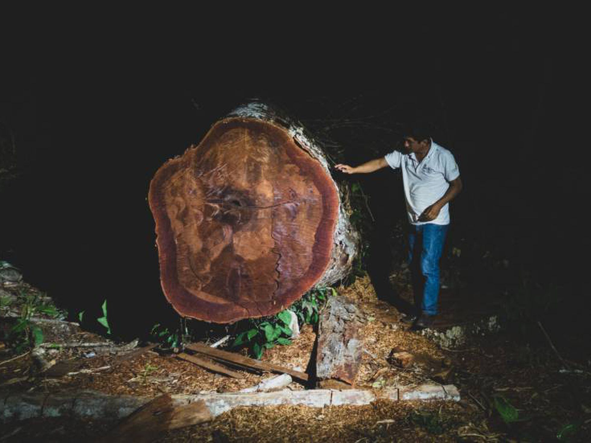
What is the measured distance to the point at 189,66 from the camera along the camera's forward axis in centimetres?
428

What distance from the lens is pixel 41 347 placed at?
2941 millimetres

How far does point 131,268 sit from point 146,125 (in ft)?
5.35

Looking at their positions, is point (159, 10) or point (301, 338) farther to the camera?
point (159, 10)

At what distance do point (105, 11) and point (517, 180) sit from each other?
5451mm

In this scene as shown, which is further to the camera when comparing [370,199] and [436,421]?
[370,199]

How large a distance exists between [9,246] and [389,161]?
13.3 ft

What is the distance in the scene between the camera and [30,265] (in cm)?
379

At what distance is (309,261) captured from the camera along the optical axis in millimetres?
2186

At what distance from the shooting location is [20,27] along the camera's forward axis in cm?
452

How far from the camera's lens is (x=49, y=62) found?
4.48 metres

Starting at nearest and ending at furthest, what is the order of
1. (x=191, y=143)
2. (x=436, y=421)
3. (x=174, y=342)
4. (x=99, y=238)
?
(x=436, y=421) → (x=191, y=143) → (x=174, y=342) → (x=99, y=238)

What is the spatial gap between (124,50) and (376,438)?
4.85 metres

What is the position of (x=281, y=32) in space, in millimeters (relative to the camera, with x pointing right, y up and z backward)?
(-168, 2311, -4375)

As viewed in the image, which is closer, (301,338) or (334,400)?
(334,400)

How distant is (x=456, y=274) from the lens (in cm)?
399

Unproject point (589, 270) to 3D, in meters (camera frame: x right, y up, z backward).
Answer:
(2.94, -0.49, -3.56)

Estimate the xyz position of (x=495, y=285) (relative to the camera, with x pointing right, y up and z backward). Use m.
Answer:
(2.12, -0.68, -3.79)

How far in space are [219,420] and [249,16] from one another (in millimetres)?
4301

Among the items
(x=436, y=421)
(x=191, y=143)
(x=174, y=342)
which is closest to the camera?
(x=436, y=421)

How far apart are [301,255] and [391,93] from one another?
9.99 feet

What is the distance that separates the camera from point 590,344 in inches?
107

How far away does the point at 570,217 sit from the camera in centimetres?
393
